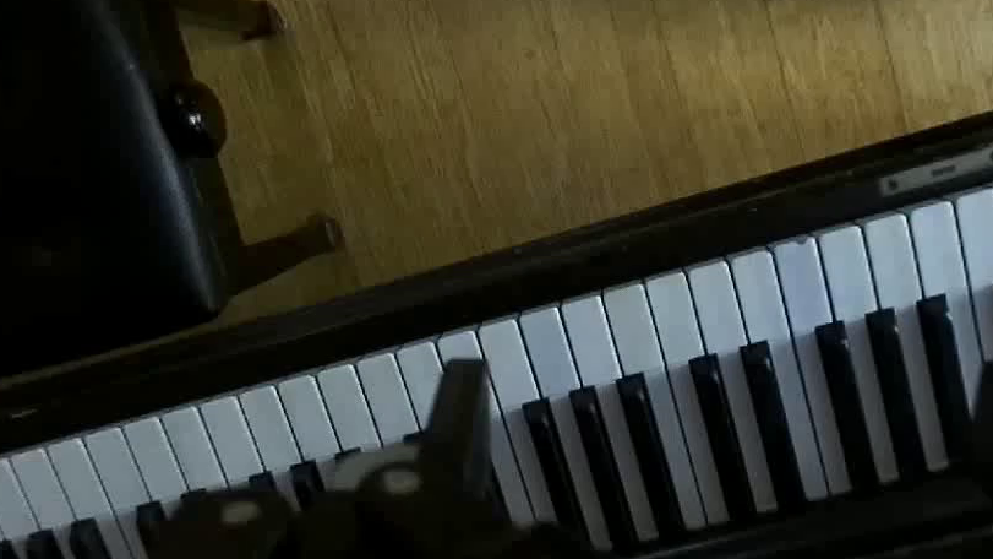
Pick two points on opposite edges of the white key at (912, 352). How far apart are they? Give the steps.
Physical size ≈ 14.1 cm
Edges: (882, 217), (938, 469)
Size in the image = √((938 − 882)² + (469 − 217)²) = 258 px
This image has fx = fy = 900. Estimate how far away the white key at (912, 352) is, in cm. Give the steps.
Depth = focal length × physical size ÷ size in the image = 900 × 14.1 ÷ 258 = 49.2 cm
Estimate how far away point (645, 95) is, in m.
1.158
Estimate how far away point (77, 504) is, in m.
0.523
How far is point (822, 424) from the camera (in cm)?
48.8
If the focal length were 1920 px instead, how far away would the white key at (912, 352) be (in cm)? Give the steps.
Depth = focal length × physical size ÷ size in the image = 1920 × 14.1 ÷ 258 = 104.9 cm
